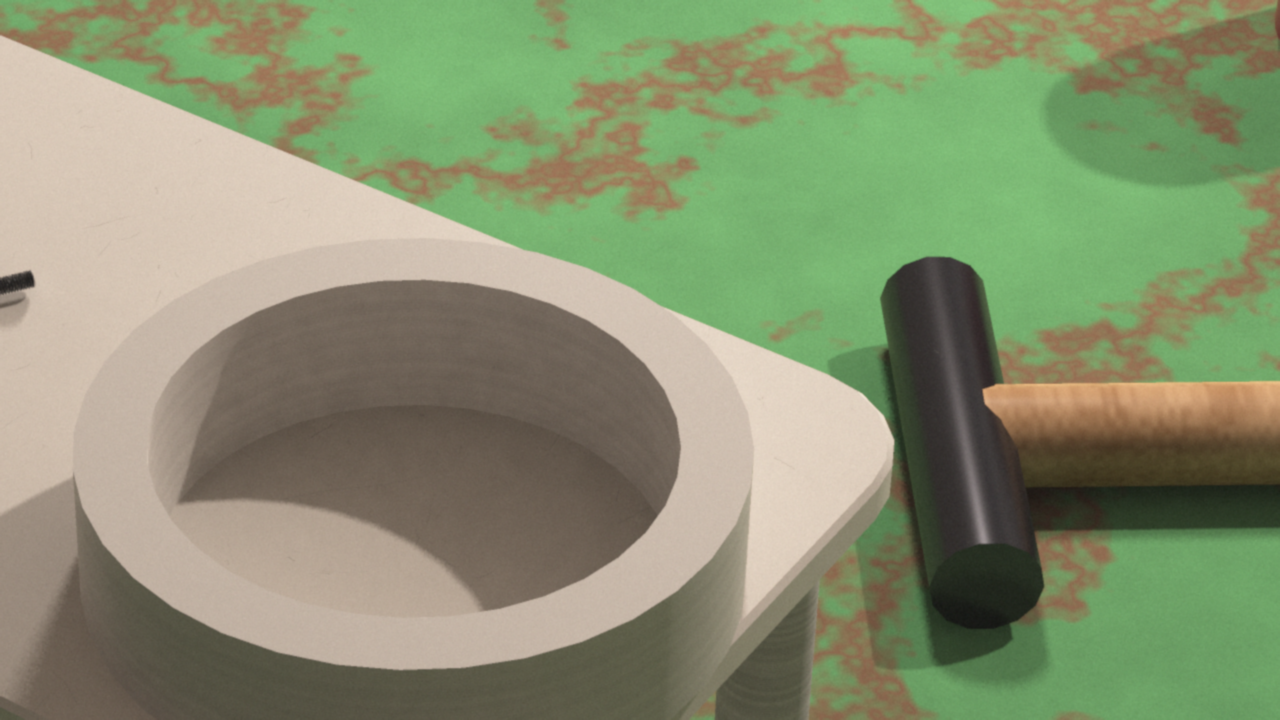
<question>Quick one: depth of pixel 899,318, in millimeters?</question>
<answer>1058 mm</answer>
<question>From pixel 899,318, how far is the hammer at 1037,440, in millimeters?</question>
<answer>55 mm</answer>
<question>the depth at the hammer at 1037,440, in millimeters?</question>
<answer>1023 mm</answer>
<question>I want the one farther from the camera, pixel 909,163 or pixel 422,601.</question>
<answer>Pixel 909,163</answer>
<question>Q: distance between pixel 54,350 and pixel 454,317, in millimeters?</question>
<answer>65 mm</answer>
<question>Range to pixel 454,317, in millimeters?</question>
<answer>643 mm</answer>
